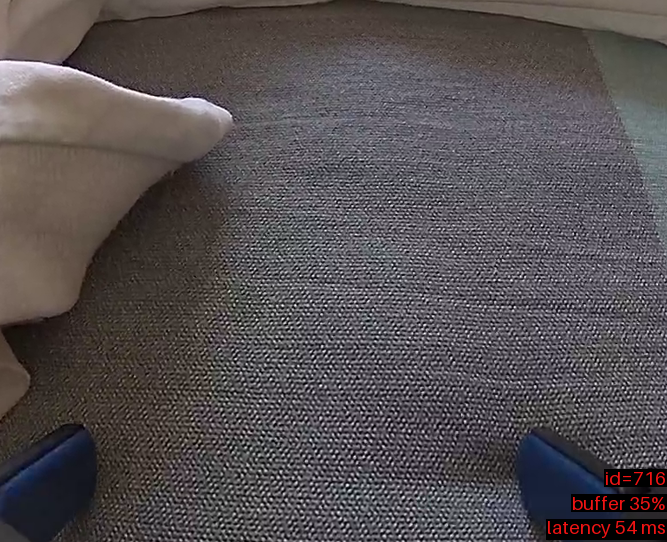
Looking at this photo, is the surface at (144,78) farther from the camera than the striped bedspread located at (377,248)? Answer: yes
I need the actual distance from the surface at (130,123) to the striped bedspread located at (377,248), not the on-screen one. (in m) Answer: 0.076 m
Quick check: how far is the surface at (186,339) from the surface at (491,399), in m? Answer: 0.079 m
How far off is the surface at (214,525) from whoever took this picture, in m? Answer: 0.138 m
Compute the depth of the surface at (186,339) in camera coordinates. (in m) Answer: 0.168 m
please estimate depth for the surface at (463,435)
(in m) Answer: 0.150 m
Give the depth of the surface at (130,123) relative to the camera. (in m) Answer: 0.166 m
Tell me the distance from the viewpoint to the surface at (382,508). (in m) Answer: 0.141 m
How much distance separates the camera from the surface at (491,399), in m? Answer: 0.156 m
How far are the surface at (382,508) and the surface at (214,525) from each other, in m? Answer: 0.038 m
